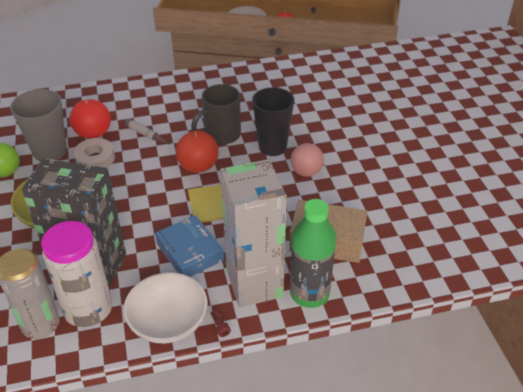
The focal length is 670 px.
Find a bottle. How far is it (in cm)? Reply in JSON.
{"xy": [312, 256], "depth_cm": 87.1}
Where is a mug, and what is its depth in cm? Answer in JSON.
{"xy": [221, 116], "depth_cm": 116.5}
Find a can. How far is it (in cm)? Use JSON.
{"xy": [28, 293], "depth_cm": 84.3}
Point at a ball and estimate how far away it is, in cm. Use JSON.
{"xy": [307, 159], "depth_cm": 110.7}
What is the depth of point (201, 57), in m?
2.711
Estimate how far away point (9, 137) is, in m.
1.226
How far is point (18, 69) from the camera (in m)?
2.792
